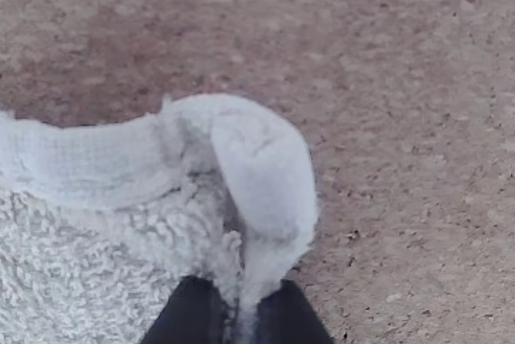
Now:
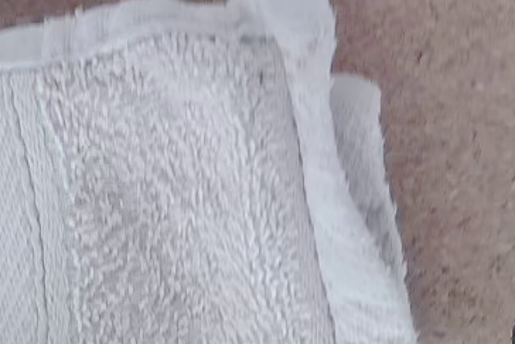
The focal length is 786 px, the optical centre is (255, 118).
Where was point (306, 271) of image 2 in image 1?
out of view
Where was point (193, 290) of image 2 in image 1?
out of view
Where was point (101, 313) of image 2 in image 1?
out of view
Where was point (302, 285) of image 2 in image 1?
out of view
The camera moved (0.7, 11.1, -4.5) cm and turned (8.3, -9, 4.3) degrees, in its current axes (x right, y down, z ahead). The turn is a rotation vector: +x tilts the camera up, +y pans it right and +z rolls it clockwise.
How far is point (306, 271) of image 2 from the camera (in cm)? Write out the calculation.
In image 1: out of view, so can't triangulate
Estimated depth ~ 15.0 cm
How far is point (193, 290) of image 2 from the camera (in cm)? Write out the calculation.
In image 1: out of view, so can't triangulate
Estimated depth ~ 15.2 cm
